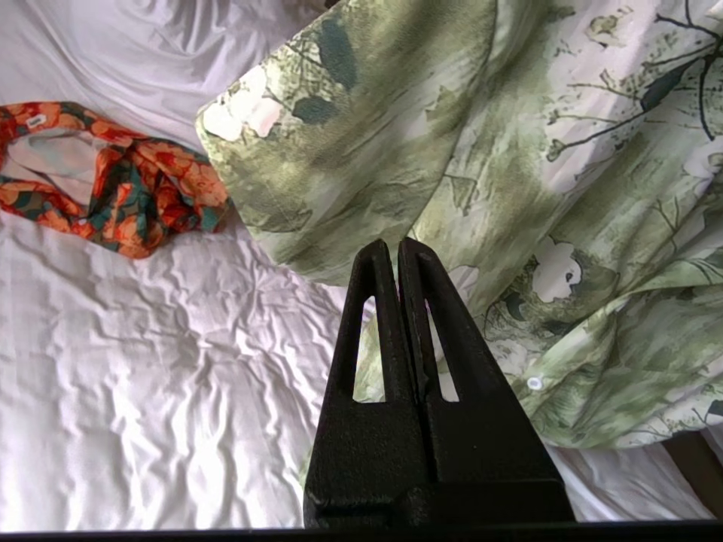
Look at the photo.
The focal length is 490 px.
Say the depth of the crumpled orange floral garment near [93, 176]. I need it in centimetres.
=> I'd say 79.8 centimetres.
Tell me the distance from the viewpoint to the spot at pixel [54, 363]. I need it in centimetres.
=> Depth: 63.8 centimetres.
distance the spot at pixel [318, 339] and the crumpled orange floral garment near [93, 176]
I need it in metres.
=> approx 0.464 metres
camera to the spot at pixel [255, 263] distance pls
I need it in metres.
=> Depth: 0.868 metres.
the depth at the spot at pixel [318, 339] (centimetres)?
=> 78.0 centimetres from the camera.
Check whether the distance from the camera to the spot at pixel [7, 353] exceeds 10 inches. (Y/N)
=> Y
